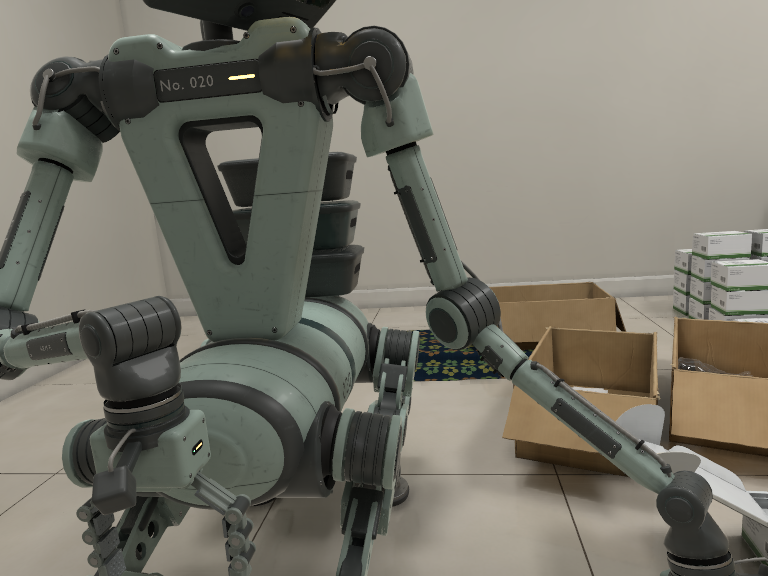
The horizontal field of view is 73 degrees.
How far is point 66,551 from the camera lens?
3.249 ft

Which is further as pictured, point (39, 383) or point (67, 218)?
point (67, 218)

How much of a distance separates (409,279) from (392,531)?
1802mm

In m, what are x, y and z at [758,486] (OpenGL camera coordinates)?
(0.741, -0.393, -1.025)

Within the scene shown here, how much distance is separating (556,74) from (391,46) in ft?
6.813

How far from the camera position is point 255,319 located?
73.1cm

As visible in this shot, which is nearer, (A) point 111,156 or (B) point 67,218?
(B) point 67,218

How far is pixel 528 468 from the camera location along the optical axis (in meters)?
1.149

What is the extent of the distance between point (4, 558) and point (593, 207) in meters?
2.485

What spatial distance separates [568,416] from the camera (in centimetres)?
63.7

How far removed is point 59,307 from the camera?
211.2cm

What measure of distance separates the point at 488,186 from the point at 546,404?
2.031 m

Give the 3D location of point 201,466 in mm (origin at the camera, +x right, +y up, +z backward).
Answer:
(-163, -159, -462)

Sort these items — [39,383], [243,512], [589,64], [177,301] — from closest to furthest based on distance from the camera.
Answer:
[243,512], [39,383], [589,64], [177,301]

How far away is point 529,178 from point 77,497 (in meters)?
2.193

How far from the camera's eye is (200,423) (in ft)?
1.520

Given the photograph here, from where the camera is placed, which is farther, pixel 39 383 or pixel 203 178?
pixel 39 383

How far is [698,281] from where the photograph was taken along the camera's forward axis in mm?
2047

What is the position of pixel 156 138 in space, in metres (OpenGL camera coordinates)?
(-0.305, 0.200, -0.695)

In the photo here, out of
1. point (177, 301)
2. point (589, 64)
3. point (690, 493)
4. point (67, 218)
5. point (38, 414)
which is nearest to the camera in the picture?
point (690, 493)

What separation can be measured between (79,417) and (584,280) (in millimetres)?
2218

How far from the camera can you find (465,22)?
2.417 m

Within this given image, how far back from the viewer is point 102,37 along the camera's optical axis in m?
2.458
